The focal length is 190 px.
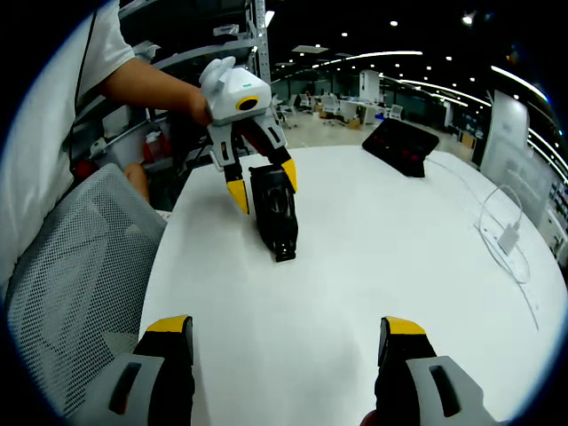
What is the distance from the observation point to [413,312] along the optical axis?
147 mm

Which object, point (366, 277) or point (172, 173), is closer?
point (366, 277)

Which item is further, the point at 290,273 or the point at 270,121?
the point at 270,121

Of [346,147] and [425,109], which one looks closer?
[346,147]

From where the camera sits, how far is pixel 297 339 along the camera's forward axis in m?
0.145

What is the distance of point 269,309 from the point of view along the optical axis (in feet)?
0.556

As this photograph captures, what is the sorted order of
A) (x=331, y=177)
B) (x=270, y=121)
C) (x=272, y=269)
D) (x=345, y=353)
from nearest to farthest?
(x=345, y=353)
(x=272, y=269)
(x=270, y=121)
(x=331, y=177)

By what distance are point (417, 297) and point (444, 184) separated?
0.357 metres

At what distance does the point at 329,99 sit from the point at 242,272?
518.7 centimetres

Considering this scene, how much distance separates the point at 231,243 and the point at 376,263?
0.187 m

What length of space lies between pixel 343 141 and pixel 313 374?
10.408 feet

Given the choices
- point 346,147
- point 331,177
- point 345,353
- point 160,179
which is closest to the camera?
point 345,353

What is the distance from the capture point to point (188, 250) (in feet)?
0.790

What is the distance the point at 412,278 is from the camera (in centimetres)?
17.8

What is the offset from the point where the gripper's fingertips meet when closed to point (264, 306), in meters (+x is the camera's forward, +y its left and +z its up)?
(0.047, 0.026, -0.018)

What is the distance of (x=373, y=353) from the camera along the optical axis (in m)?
0.125

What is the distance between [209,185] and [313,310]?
34.9cm

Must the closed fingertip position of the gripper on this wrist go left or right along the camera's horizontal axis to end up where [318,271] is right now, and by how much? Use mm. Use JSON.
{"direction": "right", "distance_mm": 31}

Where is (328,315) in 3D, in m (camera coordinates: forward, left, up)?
(0.160, -0.040, -0.085)

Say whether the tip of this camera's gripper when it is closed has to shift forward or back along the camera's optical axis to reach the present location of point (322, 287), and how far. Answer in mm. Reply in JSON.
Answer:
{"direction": "forward", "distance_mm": 59}

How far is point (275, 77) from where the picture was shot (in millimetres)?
4083

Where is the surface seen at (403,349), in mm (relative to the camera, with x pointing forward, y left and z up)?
(67, -60, -63)

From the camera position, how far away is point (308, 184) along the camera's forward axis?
1.156 feet

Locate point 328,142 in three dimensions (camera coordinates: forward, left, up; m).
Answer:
(2.726, -0.674, 1.315)

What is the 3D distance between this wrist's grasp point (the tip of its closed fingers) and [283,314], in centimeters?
4.6

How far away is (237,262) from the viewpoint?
8.57 inches

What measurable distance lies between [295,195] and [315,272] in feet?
0.533
